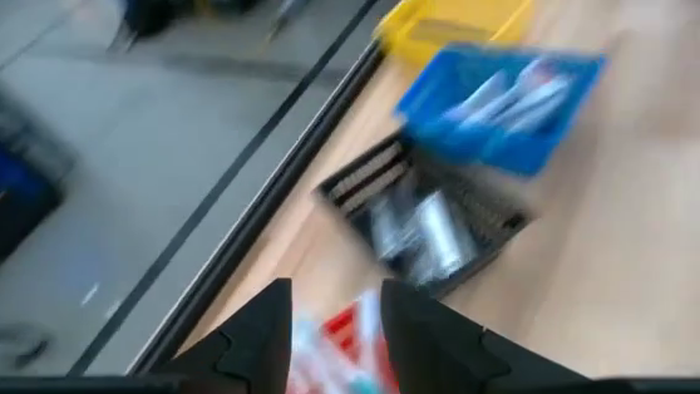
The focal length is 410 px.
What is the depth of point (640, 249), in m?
0.311
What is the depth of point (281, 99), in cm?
211.8
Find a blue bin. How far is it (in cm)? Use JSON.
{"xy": [464, 64], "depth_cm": 44.0}
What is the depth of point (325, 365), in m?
0.280
